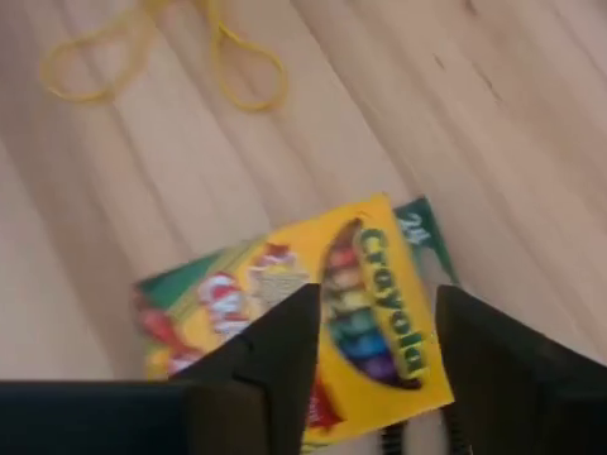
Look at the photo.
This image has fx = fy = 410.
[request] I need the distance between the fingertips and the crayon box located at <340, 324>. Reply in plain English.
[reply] 0.028 meters, roughly.
